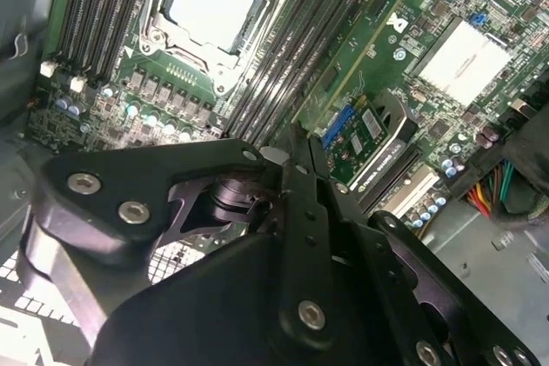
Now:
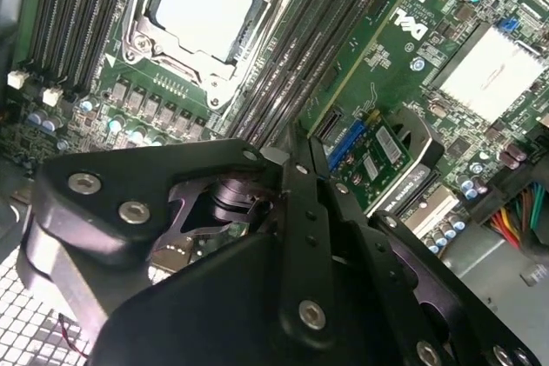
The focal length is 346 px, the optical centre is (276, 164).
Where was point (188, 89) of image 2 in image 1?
[197, 77]
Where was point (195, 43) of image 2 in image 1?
[203, 36]
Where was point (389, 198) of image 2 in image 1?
[371, 169]
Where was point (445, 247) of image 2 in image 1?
[428, 222]
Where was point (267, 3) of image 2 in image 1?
[266, 1]
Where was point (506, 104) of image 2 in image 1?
[479, 90]
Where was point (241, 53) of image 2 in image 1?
[244, 45]
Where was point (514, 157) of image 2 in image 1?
[488, 138]
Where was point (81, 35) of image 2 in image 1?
[103, 30]
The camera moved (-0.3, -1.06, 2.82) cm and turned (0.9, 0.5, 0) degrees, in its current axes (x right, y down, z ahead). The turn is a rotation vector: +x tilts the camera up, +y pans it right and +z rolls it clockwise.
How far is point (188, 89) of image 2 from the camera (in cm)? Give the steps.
Same point in image 1: (197, 77)
Lens distortion: small
With the camera's turn undone = (197, 77) rotated by (-0.9, -0.5, 0) degrees = (194, 83)
Shift in x = 194 - 188 = 6 px, too small to triangulate
Depth by eye ~ 21.4 cm
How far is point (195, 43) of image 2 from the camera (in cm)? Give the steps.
Same point in image 1: (203, 36)
Lens distortion: small
With the camera's turn undone = (203, 36) rotated by (-0.9, -0.5, 0) degrees = (200, 42)
Shift in x = 200 - 195 = 5 px, too small to triangulate
Depth by eye ~ 19.4 cm
